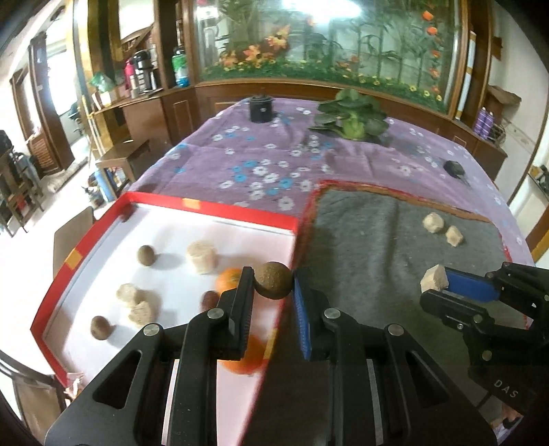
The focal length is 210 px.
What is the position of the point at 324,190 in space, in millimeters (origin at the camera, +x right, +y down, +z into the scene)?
(74, -48, 290)

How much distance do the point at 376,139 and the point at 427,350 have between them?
0.447m

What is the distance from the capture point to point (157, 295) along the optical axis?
0.179 metres

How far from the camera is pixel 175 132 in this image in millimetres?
1320

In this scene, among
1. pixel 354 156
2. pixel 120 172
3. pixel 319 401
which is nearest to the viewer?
pixel 319 401

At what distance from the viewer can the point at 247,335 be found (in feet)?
0.251

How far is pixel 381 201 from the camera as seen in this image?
274mm

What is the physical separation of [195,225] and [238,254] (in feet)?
0.240

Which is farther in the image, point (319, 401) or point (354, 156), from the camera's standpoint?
point (354, 156)

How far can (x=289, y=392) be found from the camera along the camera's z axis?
0.412ft

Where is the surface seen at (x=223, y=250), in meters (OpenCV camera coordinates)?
(-0.053, 0.029, 0.225)

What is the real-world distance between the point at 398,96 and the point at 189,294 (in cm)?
151.1

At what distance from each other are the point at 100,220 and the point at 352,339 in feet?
1.037

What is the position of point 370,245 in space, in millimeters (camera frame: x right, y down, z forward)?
(115, 25, 227)

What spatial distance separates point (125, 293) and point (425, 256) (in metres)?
0.342

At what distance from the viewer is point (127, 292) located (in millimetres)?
161

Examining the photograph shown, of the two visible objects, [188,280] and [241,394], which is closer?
[241,394]

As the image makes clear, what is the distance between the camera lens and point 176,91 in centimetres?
111.4

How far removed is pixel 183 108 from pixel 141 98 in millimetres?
338

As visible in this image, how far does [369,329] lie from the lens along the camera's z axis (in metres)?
0.072

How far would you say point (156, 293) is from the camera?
180mm

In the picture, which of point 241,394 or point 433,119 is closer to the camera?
point 241,394

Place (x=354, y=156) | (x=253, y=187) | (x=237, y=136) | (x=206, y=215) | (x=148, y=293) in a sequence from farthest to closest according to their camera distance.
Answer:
(x=237, y=136)
(x=354, y=156)
(x=253, y=187)
(x=206, y=215)
(x=148, y=293)
